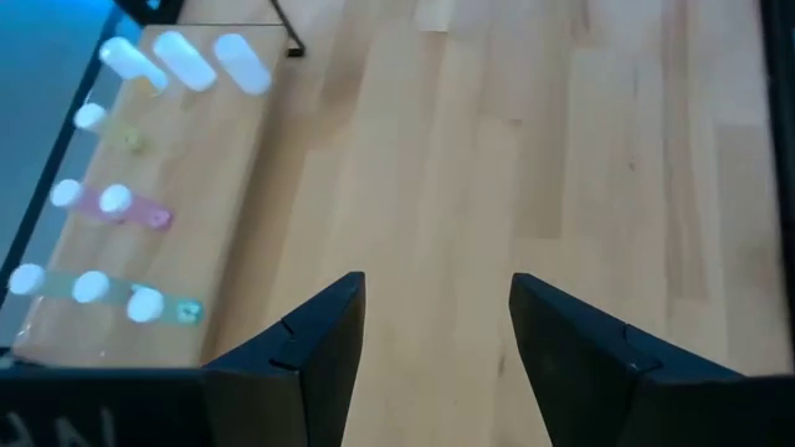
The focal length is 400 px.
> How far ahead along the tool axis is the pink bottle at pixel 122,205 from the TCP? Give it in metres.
About 0.239 metres
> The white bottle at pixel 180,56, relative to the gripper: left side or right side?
Left
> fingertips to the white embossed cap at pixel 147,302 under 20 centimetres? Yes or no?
No
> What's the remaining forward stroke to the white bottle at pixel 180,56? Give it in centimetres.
About 34.8 centimetres
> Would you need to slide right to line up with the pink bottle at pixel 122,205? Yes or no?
No
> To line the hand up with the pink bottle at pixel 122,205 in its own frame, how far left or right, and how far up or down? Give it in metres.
Left: 0.257 metres / down: 0.047 metres
